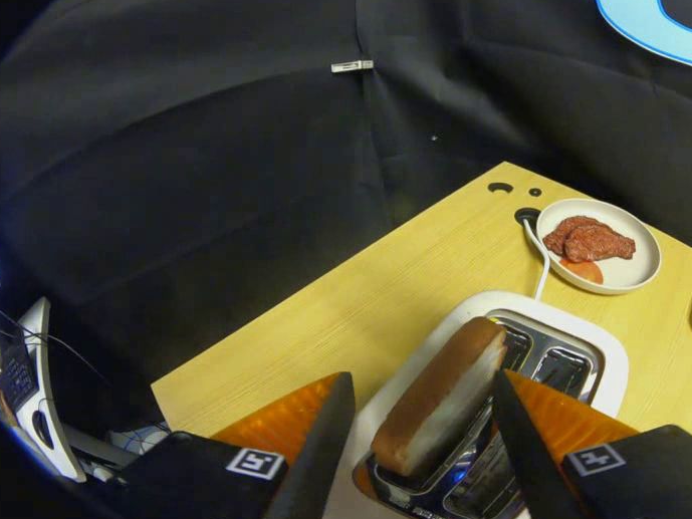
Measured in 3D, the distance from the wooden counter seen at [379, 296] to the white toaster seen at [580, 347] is 29.7 cm.
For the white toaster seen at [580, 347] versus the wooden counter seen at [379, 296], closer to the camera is the white toaster.
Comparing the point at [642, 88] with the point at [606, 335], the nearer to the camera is the point at [606, 335].
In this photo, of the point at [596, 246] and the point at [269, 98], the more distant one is the point at [269, 98].
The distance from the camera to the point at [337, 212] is 83.7 cm.
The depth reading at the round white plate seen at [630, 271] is 33.4 cm.
